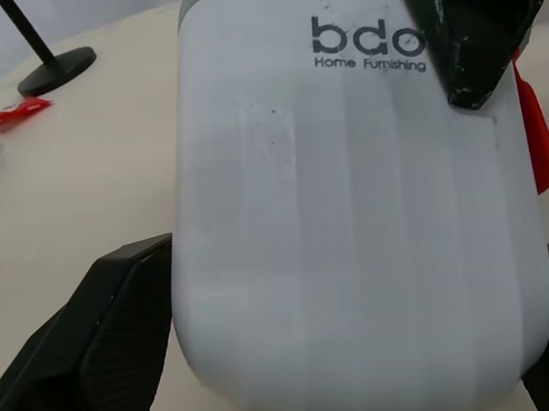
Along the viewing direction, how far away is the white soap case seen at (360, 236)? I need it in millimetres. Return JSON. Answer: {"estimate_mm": 64}
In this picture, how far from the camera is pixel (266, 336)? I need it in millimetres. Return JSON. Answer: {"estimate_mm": 61}
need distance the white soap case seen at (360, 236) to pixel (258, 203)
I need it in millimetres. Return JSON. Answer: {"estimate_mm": 16}
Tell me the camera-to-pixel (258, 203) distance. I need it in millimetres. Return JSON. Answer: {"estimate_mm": 67}
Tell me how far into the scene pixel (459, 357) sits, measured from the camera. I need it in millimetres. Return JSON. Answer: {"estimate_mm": 60}
